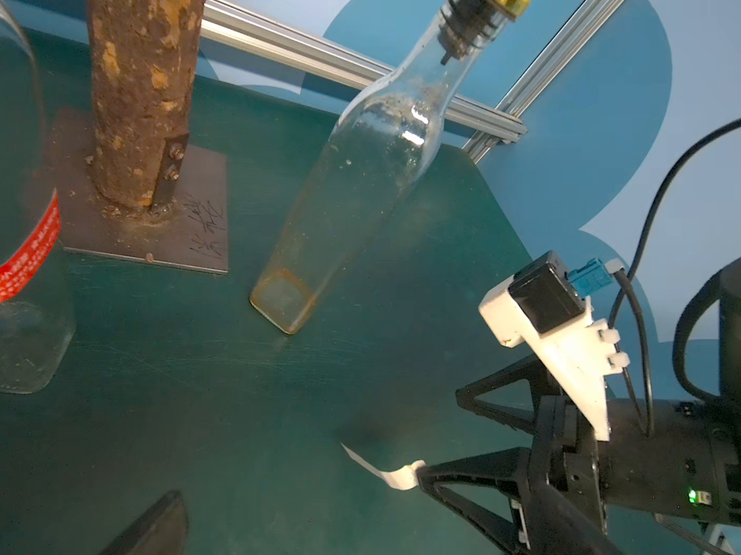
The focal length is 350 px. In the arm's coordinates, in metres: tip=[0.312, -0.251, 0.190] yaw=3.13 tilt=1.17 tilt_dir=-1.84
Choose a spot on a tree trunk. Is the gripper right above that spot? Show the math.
Tree trunk: at (140, 85)
Where the gripper would land: (209, 536)
Offset right in the picture ≈ -0.110 m
Offset up in the picture ≈ 0.201 m
Picture right, in the arm's axes = (cos(yaw), sin(yaw)) = (cos(3.13), sin(3.13)) = (-1.000, 0.012)
Picture up, in the arm's axes = (-sin(yaw), cos(yaw)) = (-0.012, -1.000)
Move = offset right × picture right + offset up × picture up = -0.110 × (-1.000, 0.012) + 0.201 × (-0.012, -1.000) = (0.108, -0.202) m
New position = tip + move = (0.312, -0.251) + (0.108, -0.202) = (0.420, -0.453) m
Length of the move = √(0.108² + (-0.202)²) = 0.229 m
Lined up (within 0.02 m)? 0.229 ≥ 0.02, so no
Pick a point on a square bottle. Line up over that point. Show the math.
Square bottle: at (364, 168)
Where the gripper would land: (209, 536)
Offset right in the picture ≈ 0.011 m
Offset up in the picture ≈ 0.149 m
Picture right, in the arm's axes = (cos(yaw), sin(yaw)) = (cos(3.13), sin(3.13)) = (-1.000, 0.012)
Picture up, in the arm's axes = (-sin(yaw), cos(yaw)) = (-0.012, -1.000)
Move = offset right × picture right + offset up × picture up = 0.011 × (-1.000, 0.012) + 0.149 × (-0.012, -1.000) = (-0.013, -0.149) m
New position = tip + move = (0.312, -0.251) + (-0.013, -0.149) = (0.299, -0.400) m
Length of the move = √((-0.013)² + (-0.149)²) = 0.150 m
Lined up to begin with (within 0.02 m)? 0.150 ≥ 0.02, so no
